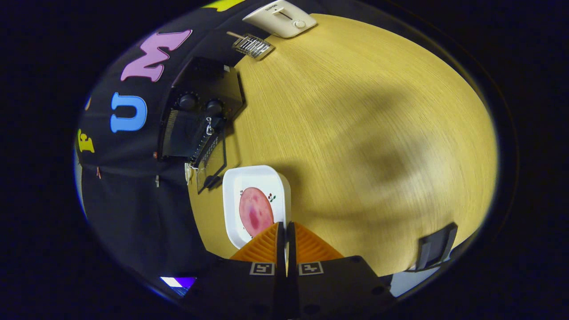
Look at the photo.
Query: Calculate the distance from the white rounded-rectangular ceramic plate at pixel <230, 209> to the pale yellow wood-grain table at pixel <355, 133>.
Result: 24.8 centimetres
Query: Calculate the distance from the surface at <393, 139> to the black boxy toaster oven at pixel <200, 111>.
Result: 38.2 centimetres
Query: Calculate the distance from the surface at <379, 195> to the surface at <244, 108>.
Result: 37.3 centimetres
Query: Calculate the distance from the surface at <316, 64> to the surface at <342, 234>.
Result: 37.0 centimetres
